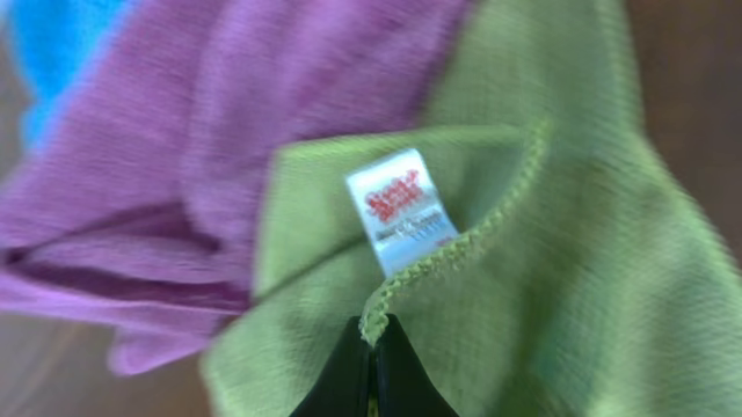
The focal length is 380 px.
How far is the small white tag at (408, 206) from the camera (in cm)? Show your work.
Actual span ~ 2.5 cm
Edge pixels: (364, 228), (436, 193)
Span in the image = sqrt((436 - 364)**2 + (228 - 193)**2) = 80 px
Distance = focal length * actual span / span in the image = 380 * 2.5 / 80 = 11.9 cm
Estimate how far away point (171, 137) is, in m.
0.160
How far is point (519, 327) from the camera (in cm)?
11.5
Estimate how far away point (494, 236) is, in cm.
11.4
